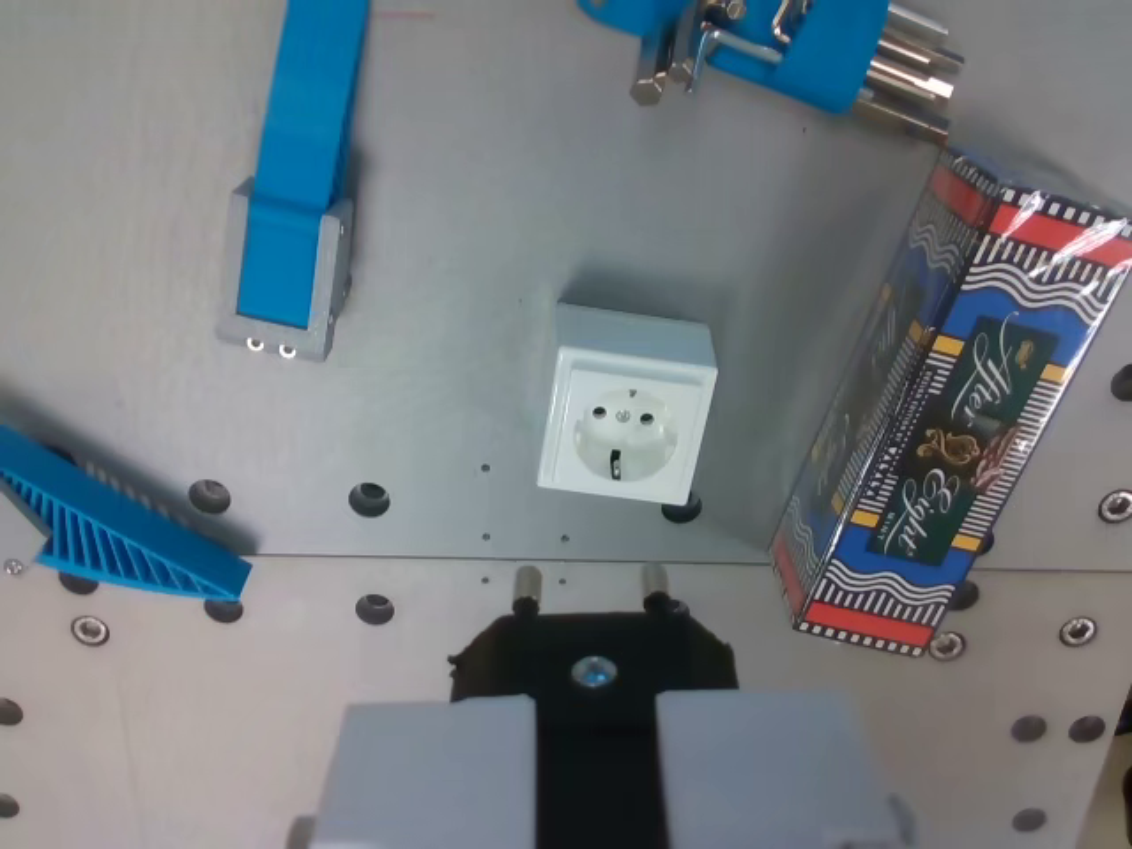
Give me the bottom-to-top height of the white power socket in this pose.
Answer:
49 mm
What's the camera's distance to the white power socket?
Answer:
405 mm
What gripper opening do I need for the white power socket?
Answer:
59 mm
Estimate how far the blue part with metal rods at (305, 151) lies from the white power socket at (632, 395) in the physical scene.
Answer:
148 mm
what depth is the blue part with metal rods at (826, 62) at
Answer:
376 mm
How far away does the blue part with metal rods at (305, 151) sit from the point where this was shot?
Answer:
379 mm
